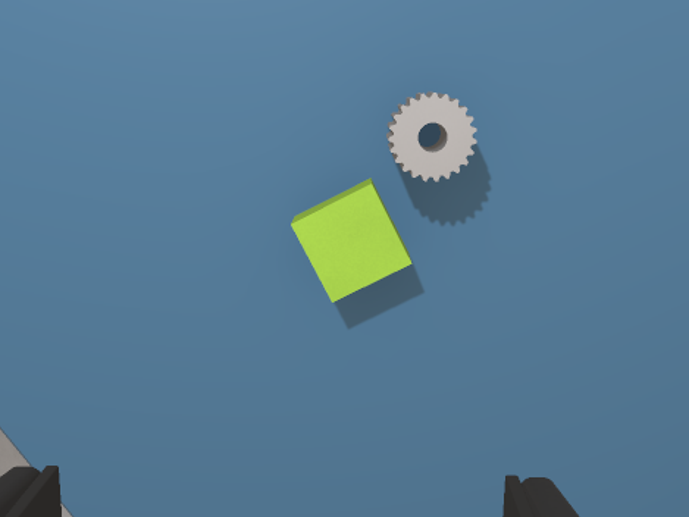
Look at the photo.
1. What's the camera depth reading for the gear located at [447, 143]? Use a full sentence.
The scene depth at the gear located at [447, 143] is 25.2 cm.
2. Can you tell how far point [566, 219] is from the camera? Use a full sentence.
Point [566, 219] sits 27.9 cm from the camera.
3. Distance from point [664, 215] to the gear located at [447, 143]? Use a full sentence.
As the crow flies, the gear located at [447, 143] to point [664, 215] is 8.6 cm.
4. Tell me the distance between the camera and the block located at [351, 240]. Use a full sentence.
The block located at [351, 240] appears at a camera distance of 26.5 cm.
